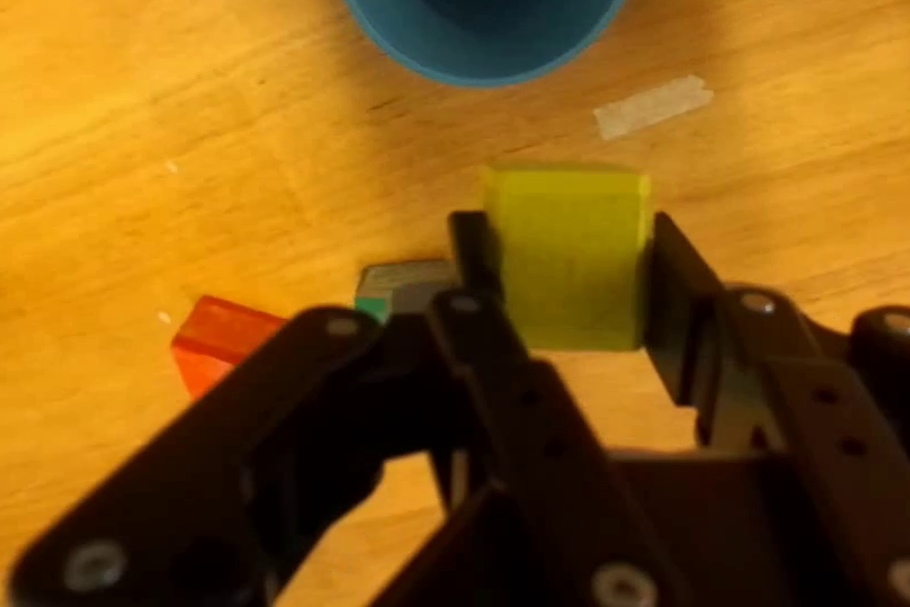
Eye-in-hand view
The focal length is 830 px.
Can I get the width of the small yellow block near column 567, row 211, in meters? About 0.026m, judging by the image.
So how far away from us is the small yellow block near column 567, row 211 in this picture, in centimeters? That's 15.0cm.
